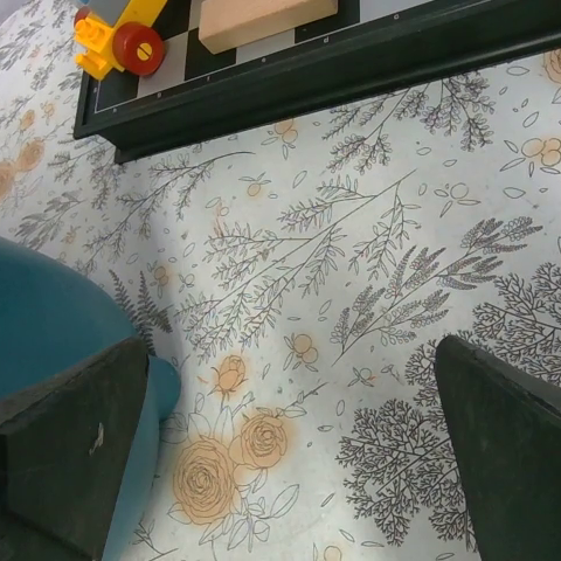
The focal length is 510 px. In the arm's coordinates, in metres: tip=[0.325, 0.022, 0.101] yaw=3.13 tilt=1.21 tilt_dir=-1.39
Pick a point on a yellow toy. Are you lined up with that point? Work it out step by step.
Yellow toy: pixel (120, 35)
Going straight down, the gripper lands at: (389, 380)
Offset right in the picture ≈ -0.124 m
Offset up in the picture ≈ 0.195 m
Picture right, in the arm's axes = (cos(yaw), sin(yaw)) = (cos(3.13), sin(3.13)) = (-1.000, 0.012)
Picture up, in the arm's axes = (-sin(yaw), cos(yaw)) = (-0.012, -1.000)
Move = offset right × picture right + offset up × picture up = -0.124 × (-1.000, 0.012) + 0.195 × (-0.012, -1.000) = (0.122, -0.196) m
Goal = tip + move = (0.325, 0.022) + (0.122, -0.196) = (0.447, -0.174) m
Length of the move = √(0.122² + (-0.196)²) = 0.231 m
Lined up (within 0.02 m)? 0.231 ≥ 0.02, so no
